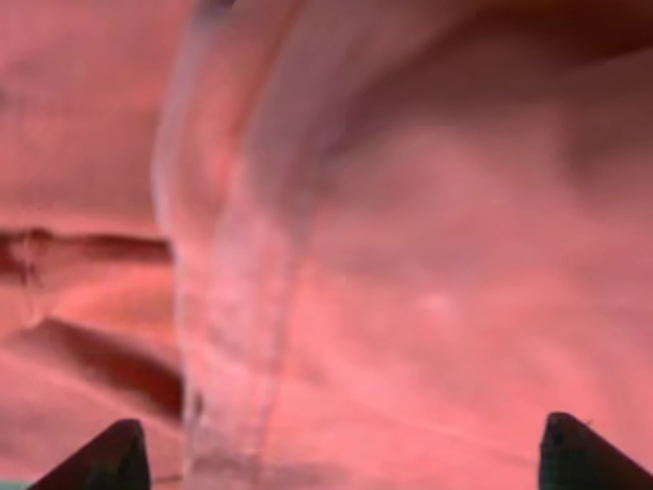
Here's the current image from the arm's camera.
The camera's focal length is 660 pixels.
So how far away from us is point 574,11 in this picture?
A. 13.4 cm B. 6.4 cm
A. 13.4 cm
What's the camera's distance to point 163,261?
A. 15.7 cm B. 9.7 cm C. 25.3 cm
A. 15.7 cm
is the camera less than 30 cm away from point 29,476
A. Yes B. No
A. Yes
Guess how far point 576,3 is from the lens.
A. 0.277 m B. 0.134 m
B. 0.134 m
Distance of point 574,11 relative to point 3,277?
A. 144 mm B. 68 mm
A. 144 mm
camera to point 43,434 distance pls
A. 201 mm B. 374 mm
A. 201 mm
